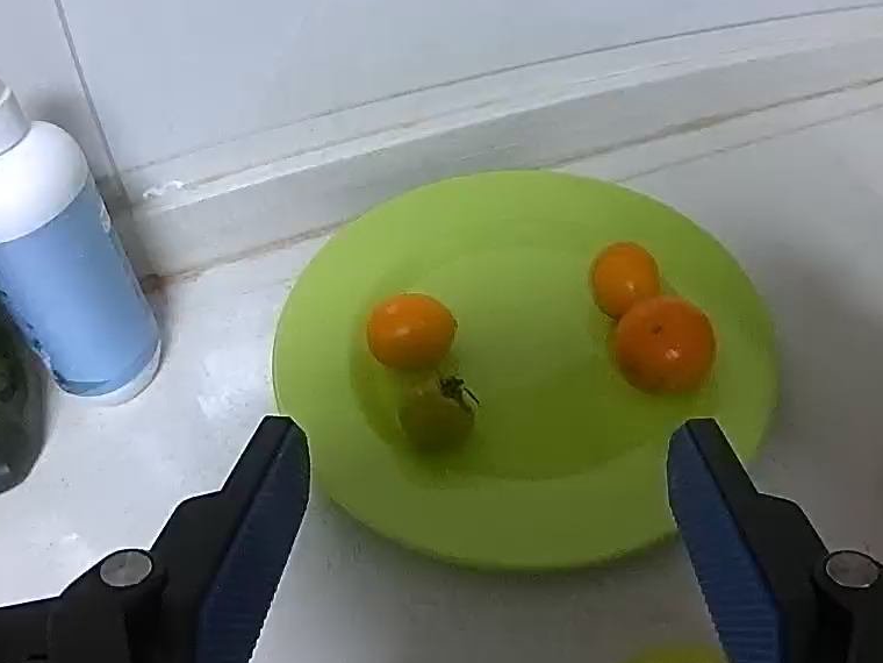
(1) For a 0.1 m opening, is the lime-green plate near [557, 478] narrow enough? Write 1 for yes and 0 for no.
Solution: 0
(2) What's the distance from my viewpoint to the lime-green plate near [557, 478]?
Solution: 0.27 m
